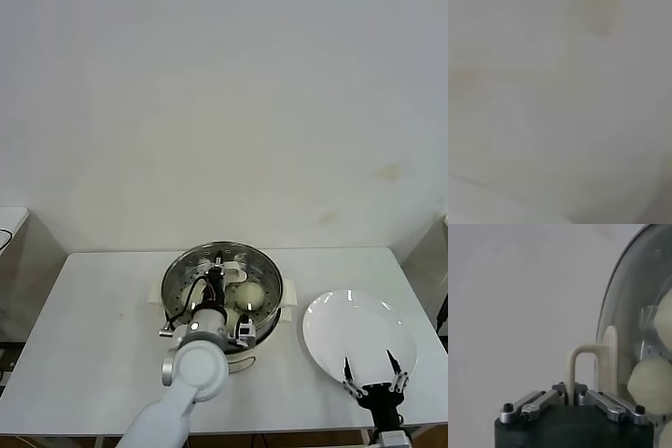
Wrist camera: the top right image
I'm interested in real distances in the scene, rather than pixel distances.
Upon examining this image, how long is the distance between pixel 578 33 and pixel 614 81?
0.324 feet

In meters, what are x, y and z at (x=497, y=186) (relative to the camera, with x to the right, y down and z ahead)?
(-0.102, 0.122, 0.721)

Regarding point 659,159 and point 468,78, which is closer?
point 468,78

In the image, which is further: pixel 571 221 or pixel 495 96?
pixel 571 221

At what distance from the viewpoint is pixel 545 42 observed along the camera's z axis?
2.302ft

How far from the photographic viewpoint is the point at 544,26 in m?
0.70

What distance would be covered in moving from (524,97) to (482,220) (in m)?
0.22

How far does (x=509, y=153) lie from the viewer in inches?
28.30

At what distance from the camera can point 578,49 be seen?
71.9 centimetres

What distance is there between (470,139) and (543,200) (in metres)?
0.16

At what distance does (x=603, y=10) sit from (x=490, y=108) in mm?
226

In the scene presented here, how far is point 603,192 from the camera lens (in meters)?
0.78

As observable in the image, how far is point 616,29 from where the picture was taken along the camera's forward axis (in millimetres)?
731

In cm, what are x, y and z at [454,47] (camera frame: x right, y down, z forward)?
(-15.8, -9.7, 66.0)

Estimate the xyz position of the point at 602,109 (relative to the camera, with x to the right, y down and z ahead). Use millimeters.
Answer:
(64, -2, 752)

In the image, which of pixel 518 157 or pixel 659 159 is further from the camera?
pixel 659 159

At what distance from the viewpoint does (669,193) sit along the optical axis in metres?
0.82

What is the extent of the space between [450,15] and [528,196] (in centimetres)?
31.7

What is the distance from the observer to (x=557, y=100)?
72.6 cm

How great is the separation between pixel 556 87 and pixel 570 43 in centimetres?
6.8

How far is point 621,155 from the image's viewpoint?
2.556ft
